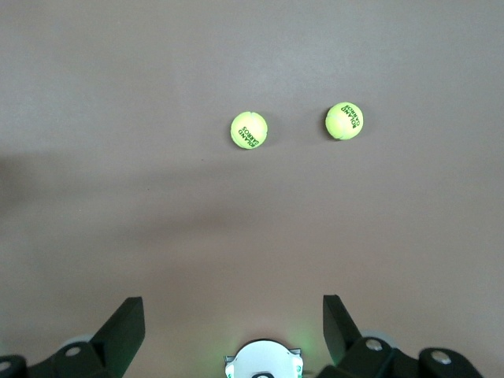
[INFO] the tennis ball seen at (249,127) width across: 7 centimetres
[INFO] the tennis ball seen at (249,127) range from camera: 54 centimetres
